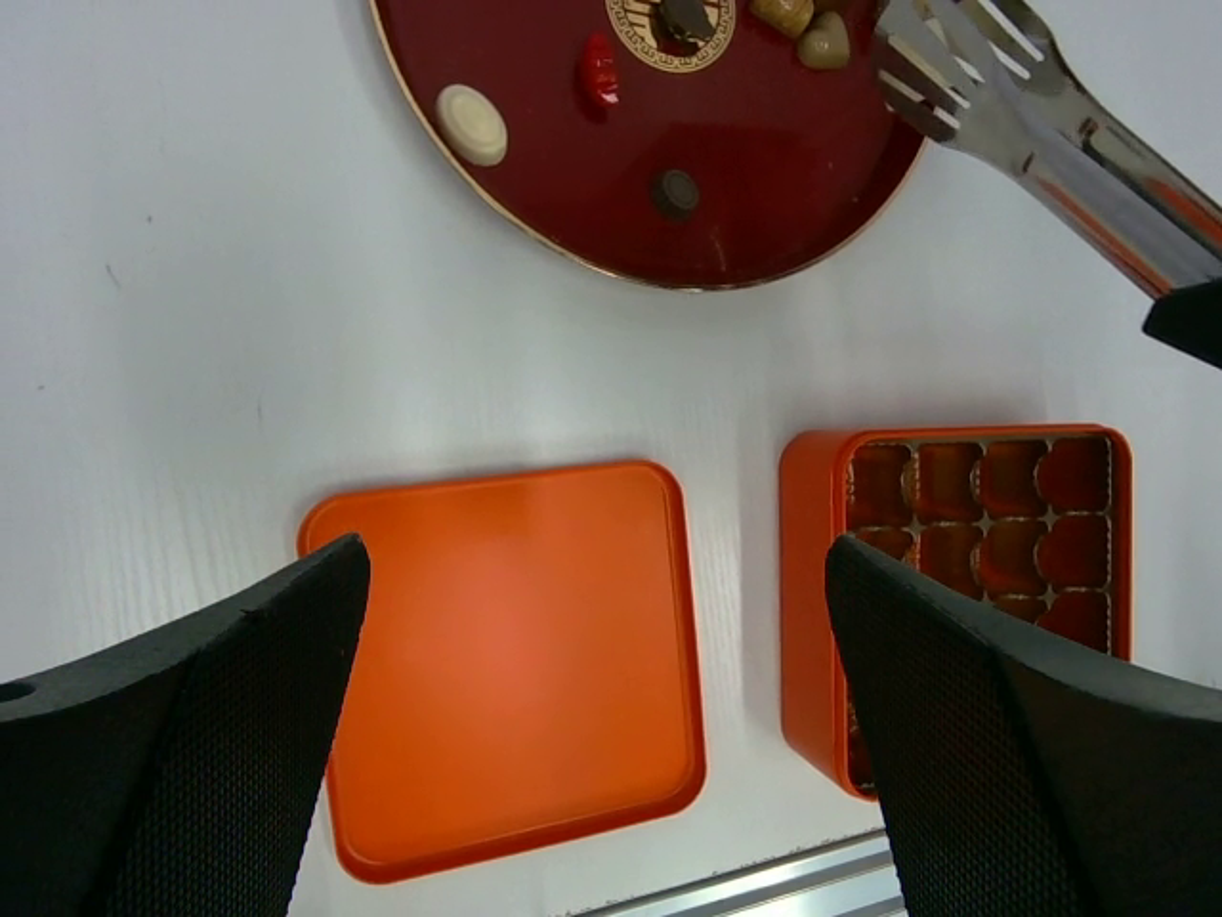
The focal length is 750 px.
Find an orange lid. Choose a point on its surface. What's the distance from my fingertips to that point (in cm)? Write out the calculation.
Where the fingertips would meet: at (595, 554), depth ≈ 14.9 cm
Orange lid: at (524, 698), depth ≈ 37.2 cm
Forward = object depth - fingertip depth = 37.2 - 14.9 = 22.3 cm
Right of the fingertips ≈ -4.1 cm
Down from the fingertips ≈ 9.9 cm
Total distance = √(forward² + right² + down²) = √(22.3² + (-4.1)² + 9.9²) = 24.7 cm
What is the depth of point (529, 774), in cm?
37.5
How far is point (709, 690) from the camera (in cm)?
40.1
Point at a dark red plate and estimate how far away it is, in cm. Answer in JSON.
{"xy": [795, 153], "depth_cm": 39.9}
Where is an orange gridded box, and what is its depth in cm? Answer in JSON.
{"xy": [1012, 514], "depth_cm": 39.8}
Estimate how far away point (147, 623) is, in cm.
32.4
